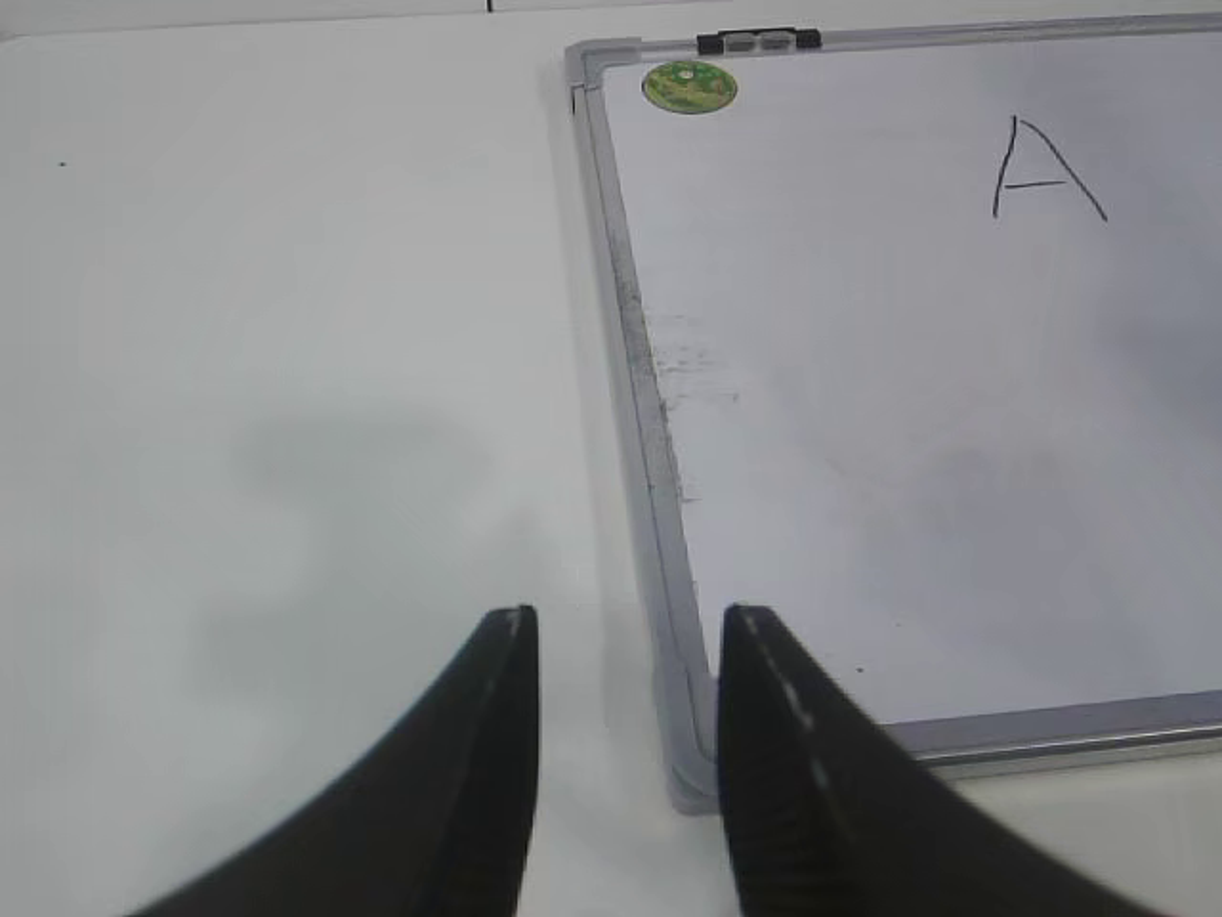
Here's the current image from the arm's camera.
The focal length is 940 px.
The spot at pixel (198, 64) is 0.0 cm above the tabletop.
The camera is 31.4 cm above the tabletop.
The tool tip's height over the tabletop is 20.0 cm.
